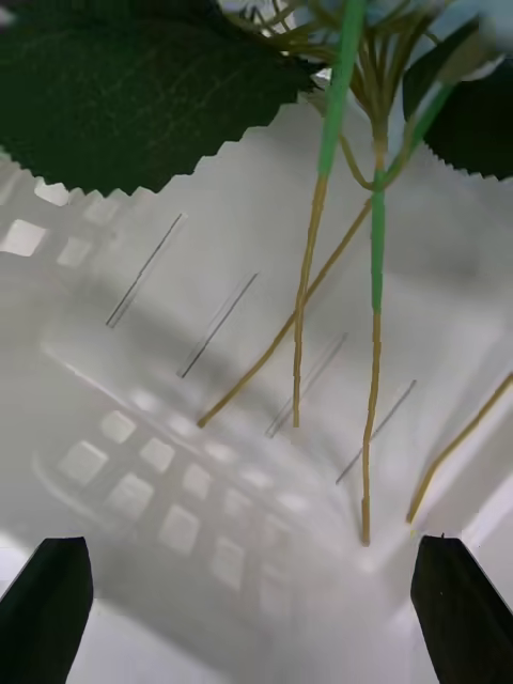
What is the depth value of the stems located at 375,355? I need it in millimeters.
Roughly 232 mm.
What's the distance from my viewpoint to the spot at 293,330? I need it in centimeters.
Roughly 23.2 cm.
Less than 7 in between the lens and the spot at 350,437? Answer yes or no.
No.
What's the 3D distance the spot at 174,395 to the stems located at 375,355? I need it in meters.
Roughly 0.114 m.
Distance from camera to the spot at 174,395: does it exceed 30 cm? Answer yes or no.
No.
